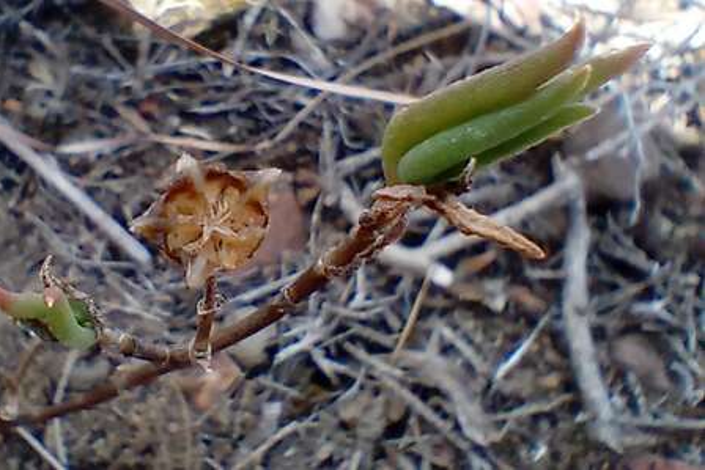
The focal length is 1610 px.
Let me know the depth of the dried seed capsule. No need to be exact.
10 cm.

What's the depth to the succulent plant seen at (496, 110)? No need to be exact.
9 cm.

